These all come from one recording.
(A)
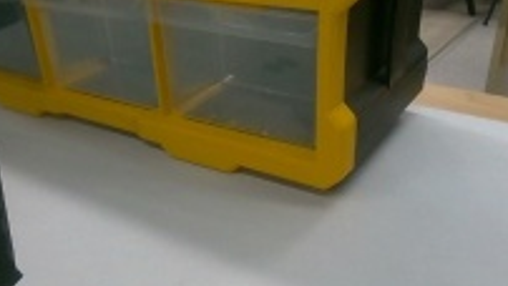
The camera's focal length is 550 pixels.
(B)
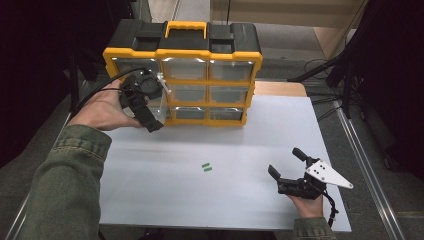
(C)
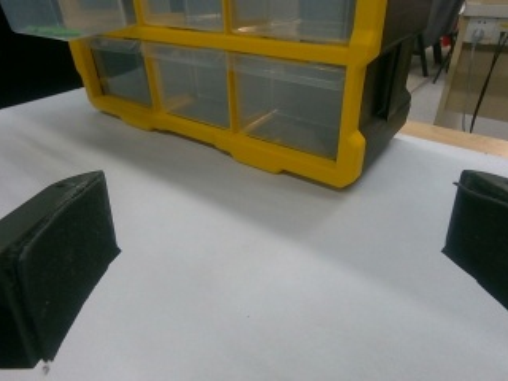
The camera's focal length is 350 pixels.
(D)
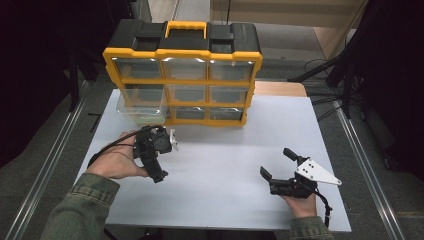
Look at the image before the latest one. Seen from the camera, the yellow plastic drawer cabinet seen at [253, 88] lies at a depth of 31.9 cm.
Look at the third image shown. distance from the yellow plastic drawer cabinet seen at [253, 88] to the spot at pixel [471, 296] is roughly 23.5 cm
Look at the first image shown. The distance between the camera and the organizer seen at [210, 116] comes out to 35.4 cm.
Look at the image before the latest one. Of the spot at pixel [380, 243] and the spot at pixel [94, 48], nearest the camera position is the spot at pixel [380, 243].
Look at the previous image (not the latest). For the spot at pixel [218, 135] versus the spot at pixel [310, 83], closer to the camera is the spot at pixel [310, 83].
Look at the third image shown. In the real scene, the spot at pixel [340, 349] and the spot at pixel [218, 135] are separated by 24.4 cm, point to point.
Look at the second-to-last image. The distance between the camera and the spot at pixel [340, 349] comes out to 18.1 cm.
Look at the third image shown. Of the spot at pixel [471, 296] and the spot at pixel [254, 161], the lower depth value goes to the spot at pixel [471, 296].
